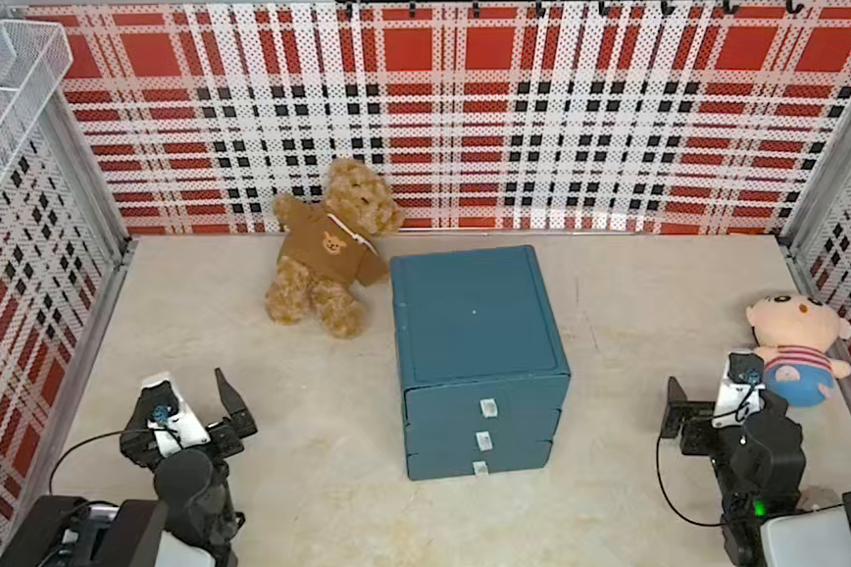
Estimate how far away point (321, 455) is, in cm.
99.6
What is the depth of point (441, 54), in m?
1.028
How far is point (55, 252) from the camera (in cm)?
110.1
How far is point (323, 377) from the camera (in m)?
1.053
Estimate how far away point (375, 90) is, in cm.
107.3
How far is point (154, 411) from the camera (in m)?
0.733
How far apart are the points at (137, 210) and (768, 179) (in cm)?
107.3
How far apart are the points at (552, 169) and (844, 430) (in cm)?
58.5
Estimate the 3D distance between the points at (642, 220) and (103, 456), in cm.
93.9
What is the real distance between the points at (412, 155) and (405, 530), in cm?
59.3
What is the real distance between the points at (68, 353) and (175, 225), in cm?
28.7
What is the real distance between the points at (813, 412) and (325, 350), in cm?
69.7
